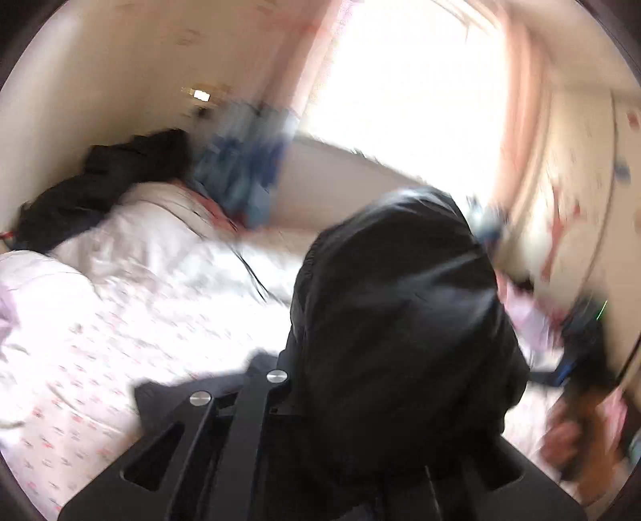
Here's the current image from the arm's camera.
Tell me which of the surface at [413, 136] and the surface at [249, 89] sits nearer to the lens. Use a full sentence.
Of the surface at [413, 136] and the surface at [249, 89], the lower depth value goes to the surface at [249, 89].
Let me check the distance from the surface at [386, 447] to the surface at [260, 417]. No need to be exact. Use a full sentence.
The segment joining the surface at [386, 447] and the surface at [260, 417] has a length of 39 millimetres.
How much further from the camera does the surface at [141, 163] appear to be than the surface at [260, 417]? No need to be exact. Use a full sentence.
The range offset of the surface at [141, 163] beyond the surface at [260, 417] is 542 millimetres.
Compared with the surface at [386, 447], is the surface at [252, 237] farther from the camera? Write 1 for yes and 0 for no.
1
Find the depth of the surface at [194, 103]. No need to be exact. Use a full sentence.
The surface at [194, 103] appears at a camera distance of 729 millimetres.
